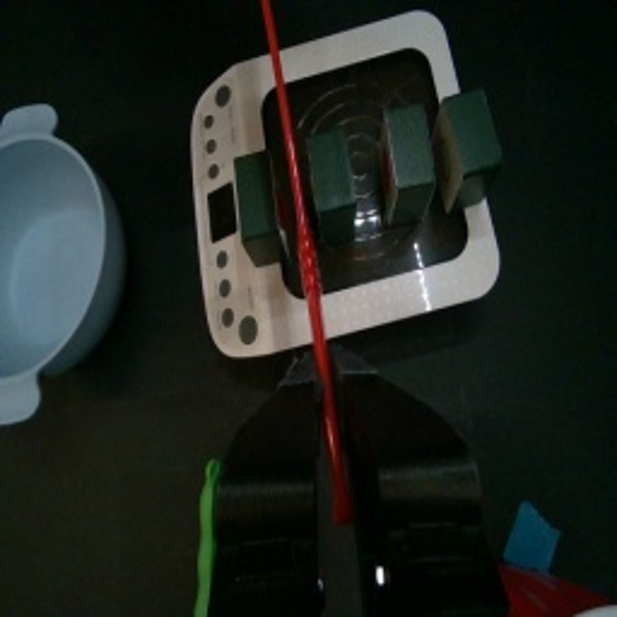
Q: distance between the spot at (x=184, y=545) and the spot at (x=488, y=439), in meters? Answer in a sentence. The 3D distance between the spot at (x=184, y=545) and the spot at (x=488, y=439) comes to 0.201 m.
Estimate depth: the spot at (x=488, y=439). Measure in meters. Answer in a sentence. The spot at (x=488, y=439) appears at a camera distance of 0.240 m.
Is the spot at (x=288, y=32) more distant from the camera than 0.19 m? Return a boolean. True
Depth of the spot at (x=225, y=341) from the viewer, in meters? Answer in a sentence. Measured from the camera, the spot at (x=225, y=341) is 0.240 m away.
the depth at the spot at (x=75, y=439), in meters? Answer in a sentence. As far as I can tell, the spot at (x=75, y=439) is 0.262 m from the camera.
